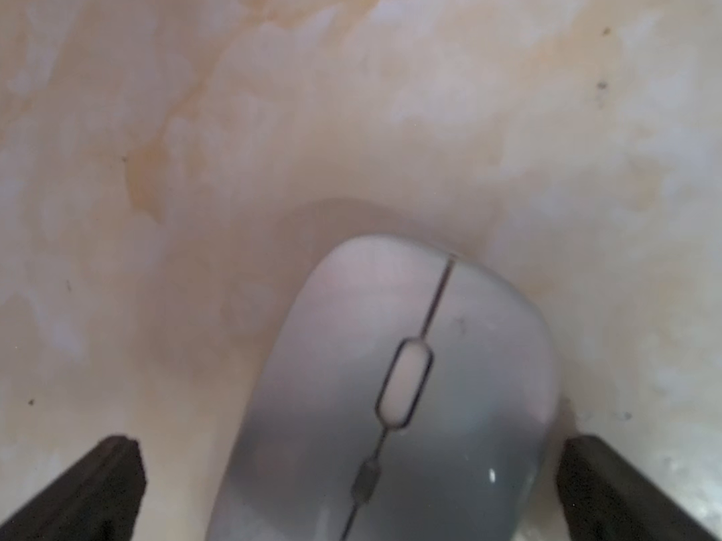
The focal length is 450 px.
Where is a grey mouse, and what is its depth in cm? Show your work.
Location: (393, 438)
Edge pixels: (247, 407), (524, 503)
Size in the image = √((524 - 247)² + (503 - 407)²) = 293 px
True size ≈ 5.8 cm
Depth = focal length · true size / size in the image = 450 · 5.8 / 293 = 8.9 cm
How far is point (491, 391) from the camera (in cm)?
8.8
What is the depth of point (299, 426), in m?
0.095
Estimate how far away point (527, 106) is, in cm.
9.5
